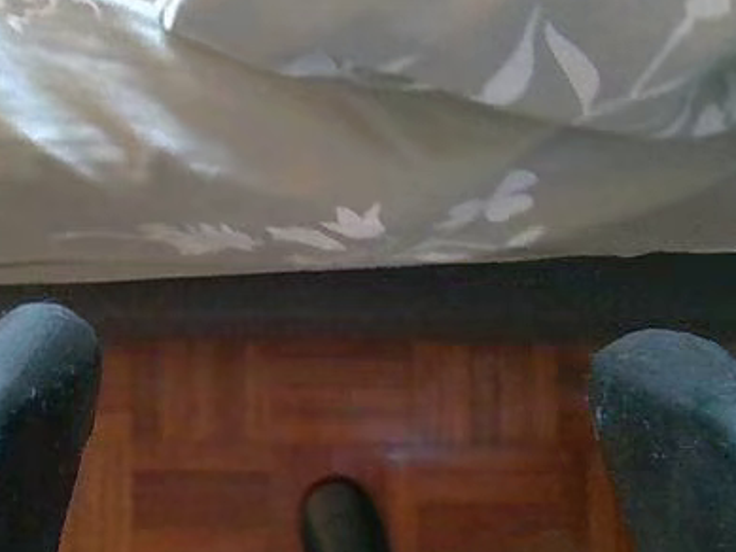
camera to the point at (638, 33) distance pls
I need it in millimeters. ~205 millimeters.
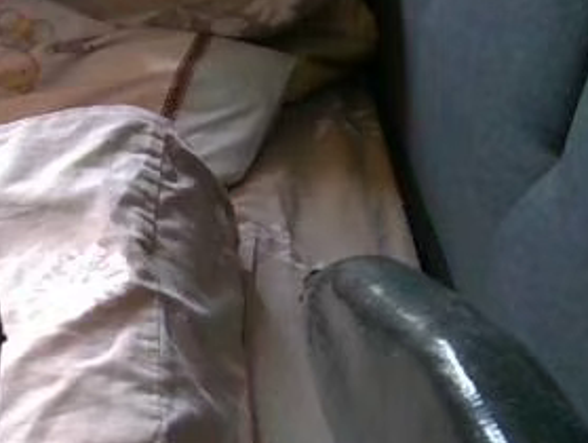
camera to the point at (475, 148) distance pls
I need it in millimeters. ~534 millimeters.
